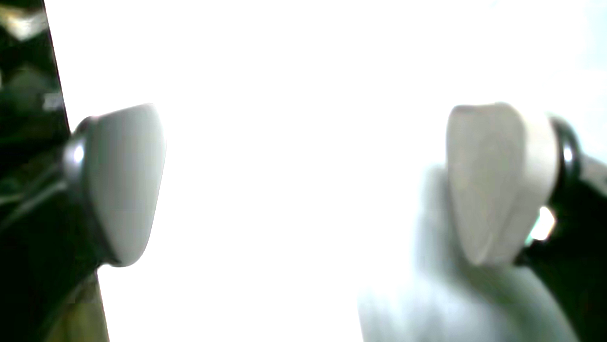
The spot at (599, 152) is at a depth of 0.143 metres.
